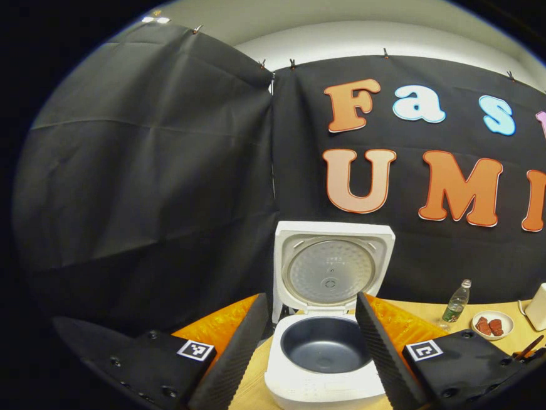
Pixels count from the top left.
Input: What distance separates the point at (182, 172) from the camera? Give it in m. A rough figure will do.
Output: 0.66 meters.
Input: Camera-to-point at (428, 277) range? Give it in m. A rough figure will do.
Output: 0.60 meters.
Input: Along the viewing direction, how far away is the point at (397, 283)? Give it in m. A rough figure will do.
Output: 0.70 meters.
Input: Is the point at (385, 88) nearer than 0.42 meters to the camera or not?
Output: No.
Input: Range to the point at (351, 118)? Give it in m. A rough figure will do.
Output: 0.83 meters.
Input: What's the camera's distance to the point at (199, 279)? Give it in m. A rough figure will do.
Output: 0.72 meters.
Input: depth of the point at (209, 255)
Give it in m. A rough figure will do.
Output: 0.77 meters.
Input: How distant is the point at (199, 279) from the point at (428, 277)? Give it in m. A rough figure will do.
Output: 0.96 meters.
